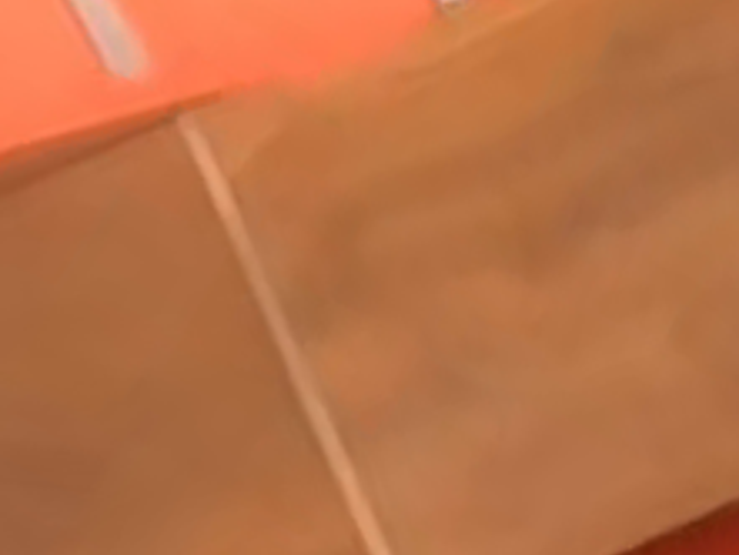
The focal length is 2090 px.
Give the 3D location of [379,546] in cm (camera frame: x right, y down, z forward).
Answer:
(0.3, 6.5, 51.0)

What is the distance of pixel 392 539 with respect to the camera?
50.8 cm

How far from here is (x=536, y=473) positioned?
0.51m

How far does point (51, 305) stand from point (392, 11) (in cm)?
16.8

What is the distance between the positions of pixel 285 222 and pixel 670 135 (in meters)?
0.10

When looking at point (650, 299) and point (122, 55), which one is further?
point (122, 55)

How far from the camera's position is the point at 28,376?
539 mm

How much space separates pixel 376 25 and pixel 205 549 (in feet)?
0.66

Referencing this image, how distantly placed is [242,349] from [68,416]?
4.7cm

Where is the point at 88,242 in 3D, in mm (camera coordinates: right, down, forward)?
(-73, -9, 552)

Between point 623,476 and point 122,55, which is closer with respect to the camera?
point 623,476

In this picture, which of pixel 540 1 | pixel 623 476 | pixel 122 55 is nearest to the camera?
pixel 623 476

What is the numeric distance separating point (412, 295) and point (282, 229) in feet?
0.13

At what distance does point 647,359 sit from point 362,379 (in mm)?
71

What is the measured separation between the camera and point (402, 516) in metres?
0.51

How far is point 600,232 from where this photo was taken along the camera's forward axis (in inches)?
21.11

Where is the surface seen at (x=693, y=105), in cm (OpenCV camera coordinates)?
(8.6, -4.5, 54.8)

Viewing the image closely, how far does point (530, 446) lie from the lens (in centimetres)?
50.8

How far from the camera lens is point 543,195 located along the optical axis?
54.2cm

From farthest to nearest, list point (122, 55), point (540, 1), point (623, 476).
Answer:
1. point (122, 55)
2. point (540, 1)
3. point (623, 476)

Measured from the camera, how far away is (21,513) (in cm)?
53.0

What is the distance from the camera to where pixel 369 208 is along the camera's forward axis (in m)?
0.55
